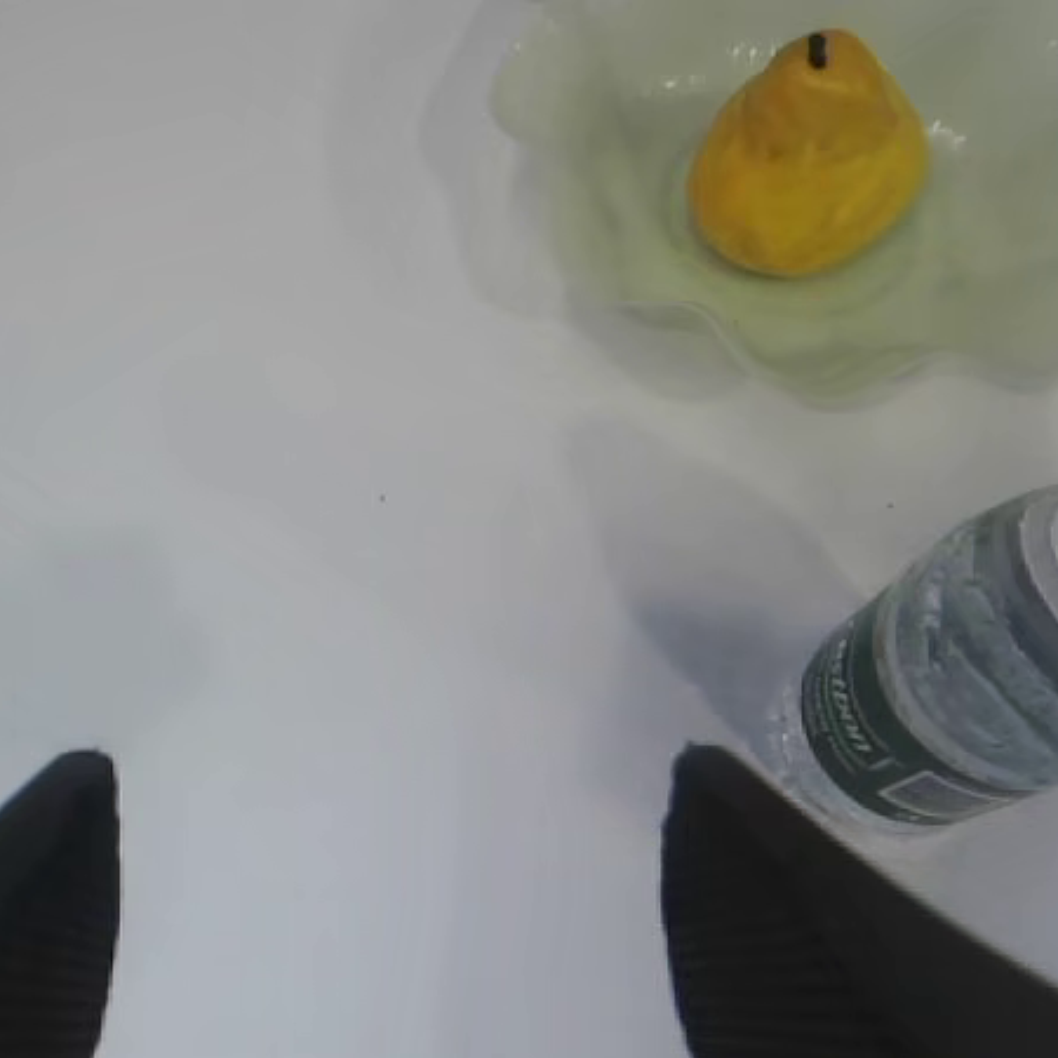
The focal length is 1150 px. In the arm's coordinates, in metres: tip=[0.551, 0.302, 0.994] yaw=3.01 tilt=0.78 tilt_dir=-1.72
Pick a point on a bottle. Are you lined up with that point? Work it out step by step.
Bottle: at (962, 694)
Where the gripper would land if it went straight down: (369, 961)
Offset right in the picture ≈ 0.125 m
Offset up in the picture ≈ 0.048 m
Picture right, in the arm's axes = (cos(yaw), sin(yaw)) = (cos(3.01), sin(3.01)) = (-0.991, 0.131)
Picture up, in the arm's axes = (-sin(yaw), cos(yaw)) = (-0.131, -0.991)
Move = offset right × picture right + offset up × picture up = 0.125 × (-0.991, 0.131) + 0.048 × (-0.131, -0.991) = (-0.130, -0.031) m
Target = tip + move = (0.551, 0.302) + (-0.130, -0.031) = (0.421, 0.271) m
Length of the move = √((-0.130)² + (-0.031)²) = 0.134 m
Lined up (within 0.02 m)? 0.134 ≥ 0.02, so no
